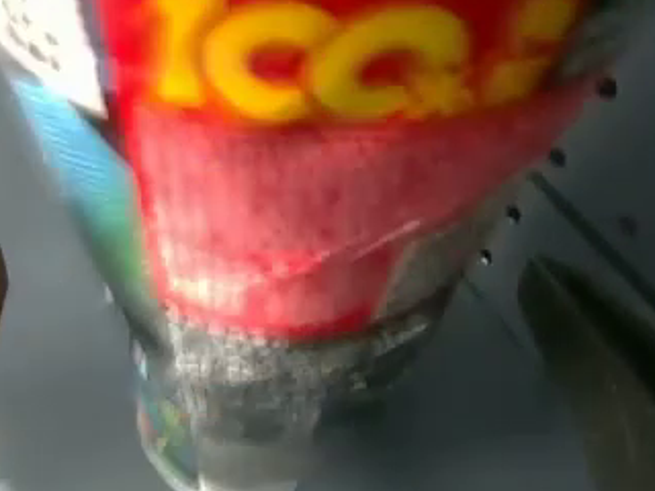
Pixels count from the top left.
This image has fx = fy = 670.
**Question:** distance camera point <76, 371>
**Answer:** Approximately 22.2 cm

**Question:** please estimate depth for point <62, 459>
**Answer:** Approximately 20.6 cm

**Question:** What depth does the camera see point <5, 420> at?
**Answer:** Approximately 21.1 cm

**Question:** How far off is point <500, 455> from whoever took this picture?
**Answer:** Approximately 22.8 cm

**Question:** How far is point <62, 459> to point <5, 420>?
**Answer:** Approximately 2.5 cm

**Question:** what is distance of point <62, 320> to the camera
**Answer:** Approximately 23.2 cm

